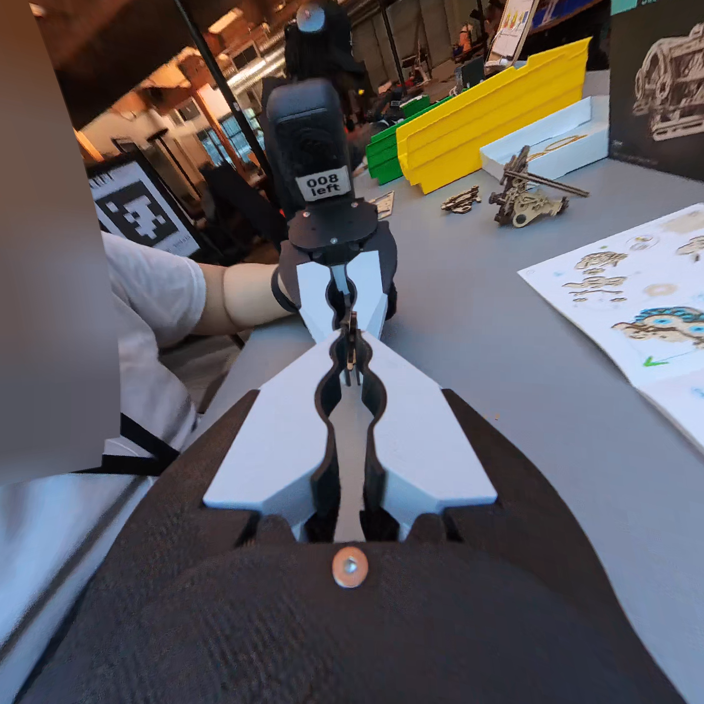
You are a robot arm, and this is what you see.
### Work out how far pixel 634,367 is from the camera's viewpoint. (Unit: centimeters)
16.6 centimeters or so.

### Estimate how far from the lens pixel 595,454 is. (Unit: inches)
5.8 inches or so.

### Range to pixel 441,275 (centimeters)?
Somewhere near 33.7 centimeters.

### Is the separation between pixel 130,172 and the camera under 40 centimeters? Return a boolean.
False

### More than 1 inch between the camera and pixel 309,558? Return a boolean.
True

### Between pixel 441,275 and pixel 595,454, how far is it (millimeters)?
That's roughly 233 millimeters.

